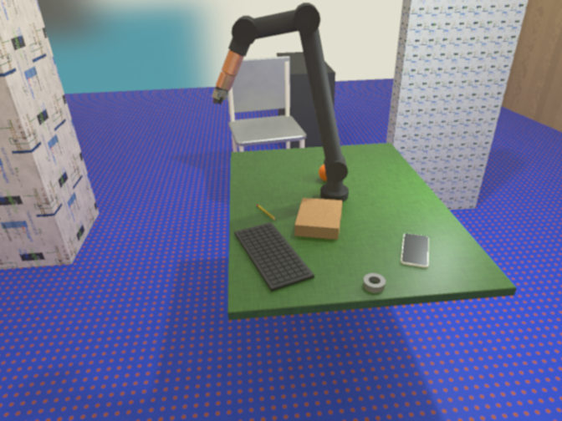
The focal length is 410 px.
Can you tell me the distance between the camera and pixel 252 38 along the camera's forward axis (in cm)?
126.1

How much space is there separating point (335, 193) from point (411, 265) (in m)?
0.41

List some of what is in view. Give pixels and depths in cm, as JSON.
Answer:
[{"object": "keyboard", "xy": [273, 256], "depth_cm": 120.4}, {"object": "box", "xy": [319, 218], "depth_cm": 133.0}, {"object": "phone", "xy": [415, 251], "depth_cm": 122.7}]

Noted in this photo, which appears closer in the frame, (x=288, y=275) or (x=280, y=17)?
(x=288, y=275)

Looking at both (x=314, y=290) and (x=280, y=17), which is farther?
(x=280, y=17)

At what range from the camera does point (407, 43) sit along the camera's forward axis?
2075mm

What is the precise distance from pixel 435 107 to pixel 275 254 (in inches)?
59.92

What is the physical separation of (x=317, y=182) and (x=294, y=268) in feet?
1.85

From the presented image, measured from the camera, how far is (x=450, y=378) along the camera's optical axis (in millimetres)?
1577

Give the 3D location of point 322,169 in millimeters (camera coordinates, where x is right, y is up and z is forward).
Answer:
(162, 161, 1614)

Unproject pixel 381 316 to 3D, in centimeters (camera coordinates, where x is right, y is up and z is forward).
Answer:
(45.4, -47.5, 186.2)

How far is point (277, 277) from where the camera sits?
44.26 inches

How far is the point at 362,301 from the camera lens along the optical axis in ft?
3.50

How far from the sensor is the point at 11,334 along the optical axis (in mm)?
1819

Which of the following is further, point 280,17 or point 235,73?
point 235,73

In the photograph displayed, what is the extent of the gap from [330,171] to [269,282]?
50.4 cm

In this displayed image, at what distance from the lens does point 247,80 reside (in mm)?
2686

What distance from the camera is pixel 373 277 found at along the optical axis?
1120 millimetres
